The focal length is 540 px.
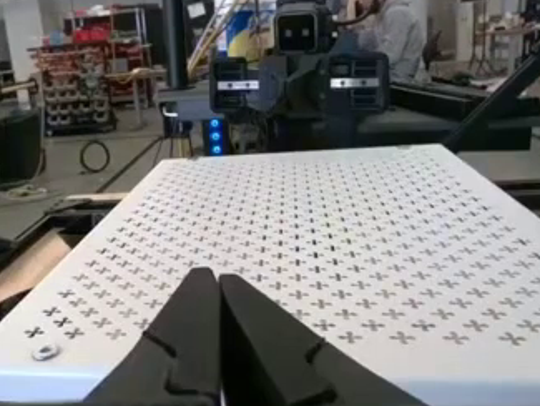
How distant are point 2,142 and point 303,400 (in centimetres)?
394.7

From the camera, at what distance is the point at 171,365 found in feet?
0.219

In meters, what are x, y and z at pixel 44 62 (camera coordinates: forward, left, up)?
(4.227, 1.877, 1.175)

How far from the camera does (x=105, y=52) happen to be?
4.378 metres

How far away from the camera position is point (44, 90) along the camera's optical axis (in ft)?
14.003

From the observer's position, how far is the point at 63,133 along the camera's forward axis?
4.417 metres

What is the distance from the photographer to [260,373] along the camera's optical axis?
74 millimetres

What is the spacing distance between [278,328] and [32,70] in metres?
4.918

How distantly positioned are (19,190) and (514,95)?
3265mm

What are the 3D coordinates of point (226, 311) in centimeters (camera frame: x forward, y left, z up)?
(8.8, 0.7, -1.8)

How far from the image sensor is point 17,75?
176.15 inches

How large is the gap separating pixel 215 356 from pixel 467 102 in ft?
3.101

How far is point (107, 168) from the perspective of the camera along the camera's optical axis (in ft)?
11.794

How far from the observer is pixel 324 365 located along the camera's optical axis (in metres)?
0.070

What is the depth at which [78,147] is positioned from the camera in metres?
4.207

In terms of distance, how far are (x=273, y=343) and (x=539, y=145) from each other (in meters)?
0.905

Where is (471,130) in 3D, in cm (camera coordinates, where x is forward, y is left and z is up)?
(77.0, -26.1, 9.6)

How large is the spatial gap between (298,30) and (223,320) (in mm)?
483
